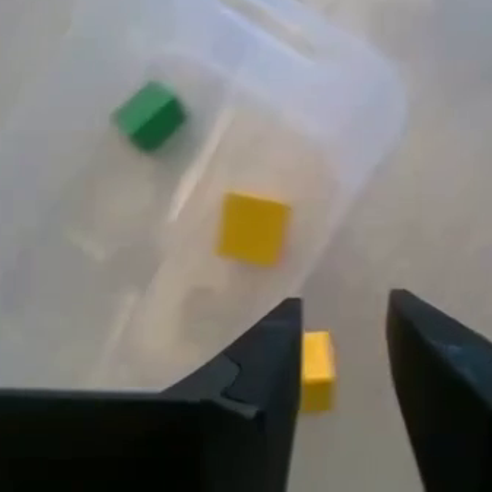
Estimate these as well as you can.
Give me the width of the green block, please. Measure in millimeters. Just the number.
30

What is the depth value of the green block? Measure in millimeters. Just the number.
227

